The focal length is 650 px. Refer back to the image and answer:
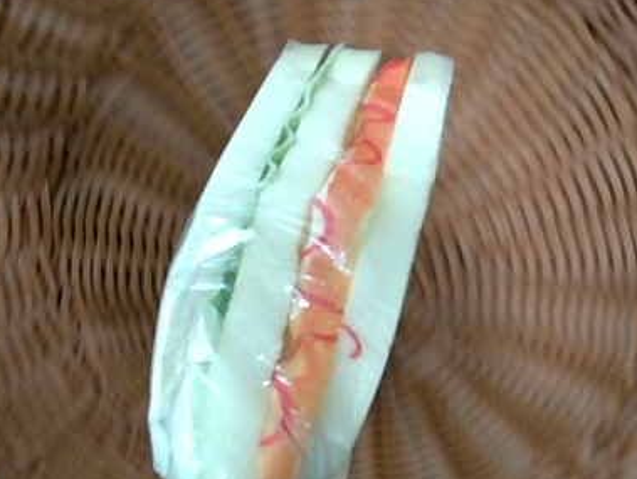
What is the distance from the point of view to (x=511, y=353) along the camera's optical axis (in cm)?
23.5

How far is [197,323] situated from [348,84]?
6.8 centimetres

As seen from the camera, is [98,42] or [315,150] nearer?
[315,150]

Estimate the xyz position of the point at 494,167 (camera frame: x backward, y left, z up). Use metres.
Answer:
(-0.222, -0.059, 0.024)

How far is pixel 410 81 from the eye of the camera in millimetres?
157

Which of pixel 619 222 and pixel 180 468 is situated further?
pixel 619 222

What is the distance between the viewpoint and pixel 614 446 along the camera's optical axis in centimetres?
22.9

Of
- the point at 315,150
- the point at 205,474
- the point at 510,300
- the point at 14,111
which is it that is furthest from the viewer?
the point at 510,300

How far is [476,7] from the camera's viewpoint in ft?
0.692

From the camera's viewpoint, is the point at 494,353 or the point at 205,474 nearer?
the point at 205,474

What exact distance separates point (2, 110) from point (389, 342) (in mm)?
150

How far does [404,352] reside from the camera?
0.785 feet

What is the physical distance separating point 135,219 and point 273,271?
12.0 centimetres

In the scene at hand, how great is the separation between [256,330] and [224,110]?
120mm

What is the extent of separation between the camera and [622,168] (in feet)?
0.707

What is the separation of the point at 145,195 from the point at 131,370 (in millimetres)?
68

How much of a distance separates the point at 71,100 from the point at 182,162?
0.043m

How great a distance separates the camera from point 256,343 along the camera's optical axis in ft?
0.411

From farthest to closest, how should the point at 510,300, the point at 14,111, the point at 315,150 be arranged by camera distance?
the point at 510,300, the point at 14,111, the point at 315,150

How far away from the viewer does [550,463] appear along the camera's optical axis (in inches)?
9.38

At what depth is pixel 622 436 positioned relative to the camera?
0.750 feet

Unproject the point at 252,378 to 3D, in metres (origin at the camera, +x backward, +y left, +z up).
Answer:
(-0.122, 0.012, -0.026)

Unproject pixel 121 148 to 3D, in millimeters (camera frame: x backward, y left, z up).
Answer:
(-231, 70, 32)
